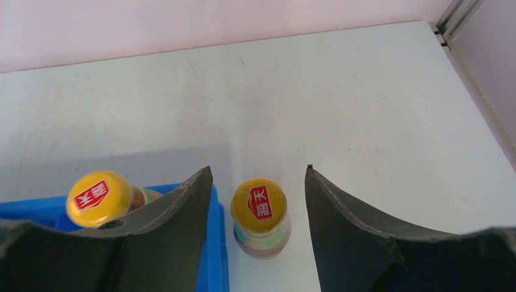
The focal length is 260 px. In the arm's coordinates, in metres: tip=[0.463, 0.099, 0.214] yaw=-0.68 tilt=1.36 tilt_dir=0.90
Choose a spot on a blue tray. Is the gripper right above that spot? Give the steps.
Blue tray: pixel (44, 211)
Where the gripper would land: (257, 179)
Error right in the picture ≈ -0.225 m
Error up in the picture ≈ 0.008 m (measured in the arm's xy plane; from this camera angle, the point appears below the landing spot)
Picture right, in the arm's axes = (cos(yaw), sin(yaw)) = (cos(-0.68), sin(-0.68)) = (0.778, -0.629)
Picture up, in the arm's axes = (-sin(yaw), cos(yaw)) = (0.629, 0.778)
Move = error right × picture right + error up × picture up = -0.225 × (0.778, -0.629) + 0.008 × (0.629, 0.778) = (-0.170, 0.148) m
Goal = tip + move = (0.463, 0.099) + (-0.170, 0.148) = (0.293, 0.247) m
Length of the move = √((-0.170)² + 0.148²) = 0.225 m
Lined up (within 0.02 m)? 0.225 ≥ 0.02, so no
